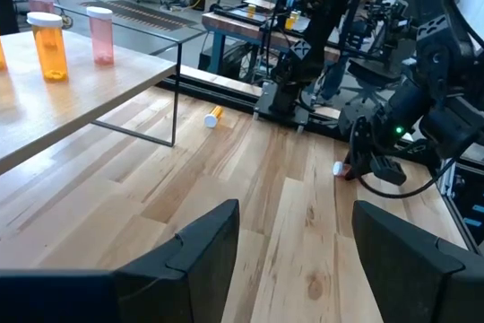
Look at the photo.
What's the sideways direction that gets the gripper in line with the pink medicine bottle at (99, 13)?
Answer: left
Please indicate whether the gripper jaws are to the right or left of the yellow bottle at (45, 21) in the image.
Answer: right
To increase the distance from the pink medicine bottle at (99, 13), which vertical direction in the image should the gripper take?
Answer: down
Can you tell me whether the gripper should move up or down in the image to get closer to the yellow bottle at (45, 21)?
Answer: up
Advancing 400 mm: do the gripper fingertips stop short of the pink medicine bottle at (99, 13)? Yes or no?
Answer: no
